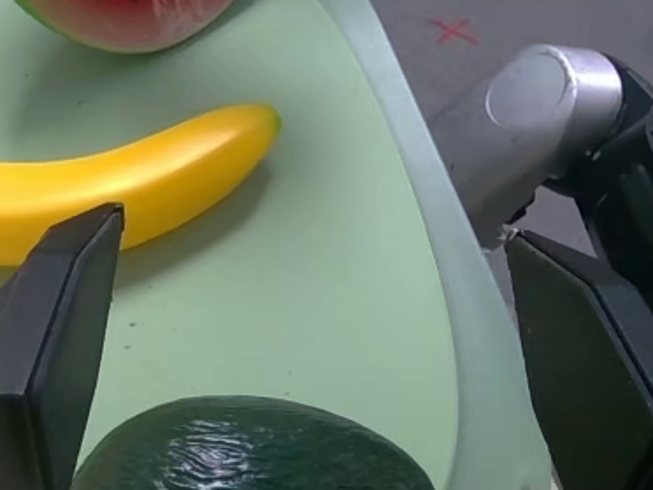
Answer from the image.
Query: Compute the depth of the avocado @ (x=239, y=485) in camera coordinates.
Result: 0.139m.
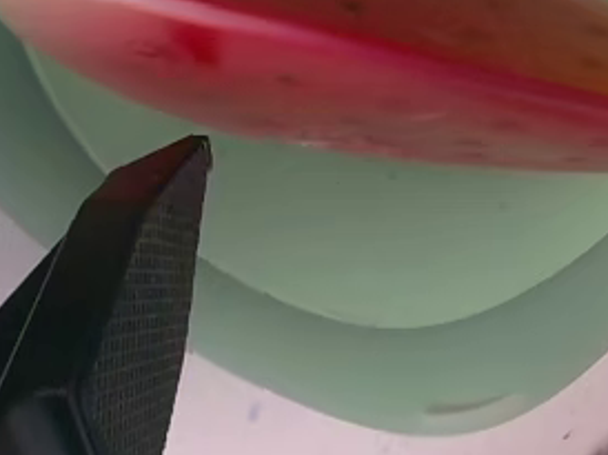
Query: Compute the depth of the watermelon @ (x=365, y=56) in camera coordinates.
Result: 0.119m.
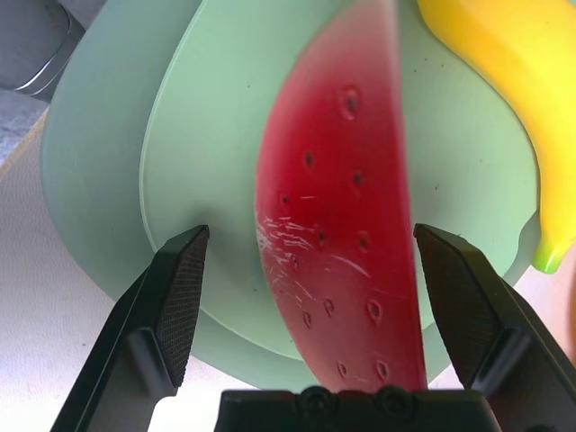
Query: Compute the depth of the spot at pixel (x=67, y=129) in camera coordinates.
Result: 0.114m.
